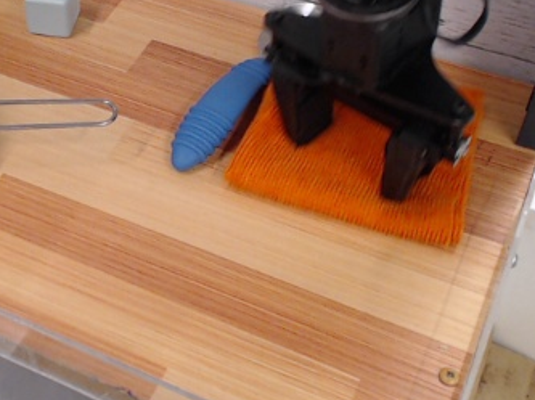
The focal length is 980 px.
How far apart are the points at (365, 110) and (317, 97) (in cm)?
3.6
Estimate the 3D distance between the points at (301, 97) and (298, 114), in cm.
1.0
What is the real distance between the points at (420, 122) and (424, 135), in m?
0.006
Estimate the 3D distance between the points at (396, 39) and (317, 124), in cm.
8.9
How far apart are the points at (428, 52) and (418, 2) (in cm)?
3.1
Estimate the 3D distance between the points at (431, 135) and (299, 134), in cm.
7.4
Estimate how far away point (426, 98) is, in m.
0.40
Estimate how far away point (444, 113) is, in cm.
39.3
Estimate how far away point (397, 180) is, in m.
0.43
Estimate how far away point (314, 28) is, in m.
0.43
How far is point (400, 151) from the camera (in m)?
0.41
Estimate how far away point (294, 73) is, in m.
0.44
